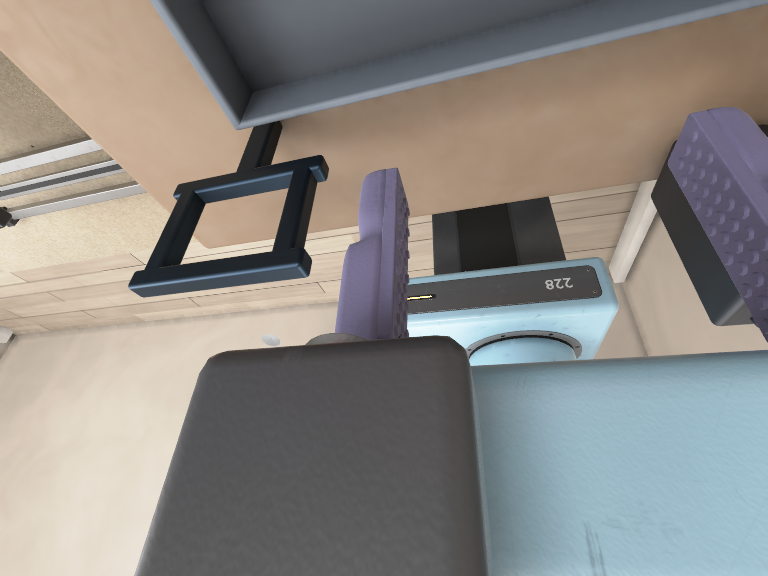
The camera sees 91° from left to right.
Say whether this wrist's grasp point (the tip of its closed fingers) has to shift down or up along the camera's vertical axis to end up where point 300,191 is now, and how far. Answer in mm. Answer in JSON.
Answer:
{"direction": "up", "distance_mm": 34}

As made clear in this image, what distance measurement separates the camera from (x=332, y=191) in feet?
1.287

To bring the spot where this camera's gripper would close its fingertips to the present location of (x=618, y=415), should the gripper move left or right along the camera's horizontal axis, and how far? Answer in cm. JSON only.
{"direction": "right", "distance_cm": 2.4}

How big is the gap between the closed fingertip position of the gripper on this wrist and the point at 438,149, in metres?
0.252

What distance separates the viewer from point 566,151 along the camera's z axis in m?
0.340

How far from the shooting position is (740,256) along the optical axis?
7.9 cm

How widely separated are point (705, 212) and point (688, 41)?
26.9 cm

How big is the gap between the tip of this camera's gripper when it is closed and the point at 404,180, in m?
0.273

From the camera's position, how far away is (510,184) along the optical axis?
1.228 feet

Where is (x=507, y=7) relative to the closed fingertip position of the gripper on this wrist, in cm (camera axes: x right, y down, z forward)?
(7.1, -14.6, 12.2)

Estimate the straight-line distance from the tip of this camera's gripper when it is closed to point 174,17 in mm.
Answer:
205

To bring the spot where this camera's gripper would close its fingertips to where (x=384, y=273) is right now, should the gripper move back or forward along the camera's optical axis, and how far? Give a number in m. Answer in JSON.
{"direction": "back", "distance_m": 0.026}

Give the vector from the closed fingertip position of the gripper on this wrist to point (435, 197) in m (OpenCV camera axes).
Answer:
(0.047, -0.064, 0.279)

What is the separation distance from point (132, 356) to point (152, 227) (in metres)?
1.124

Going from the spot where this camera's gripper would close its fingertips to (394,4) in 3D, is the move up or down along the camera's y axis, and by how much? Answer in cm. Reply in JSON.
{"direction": "up", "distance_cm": 14.9}

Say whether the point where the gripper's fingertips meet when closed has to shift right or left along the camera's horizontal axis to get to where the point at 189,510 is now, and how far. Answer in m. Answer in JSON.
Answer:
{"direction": "left", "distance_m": 0.025}

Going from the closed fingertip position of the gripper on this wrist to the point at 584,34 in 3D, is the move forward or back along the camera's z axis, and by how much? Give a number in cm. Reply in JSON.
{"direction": "forward", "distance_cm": 10.2}

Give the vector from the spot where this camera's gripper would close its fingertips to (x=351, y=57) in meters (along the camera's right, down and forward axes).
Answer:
(-0.030, -0.132, 0.151)

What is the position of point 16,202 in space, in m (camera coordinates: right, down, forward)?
(-1.537, -0.358, 1.567)

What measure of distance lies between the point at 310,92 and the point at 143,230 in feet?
5.763
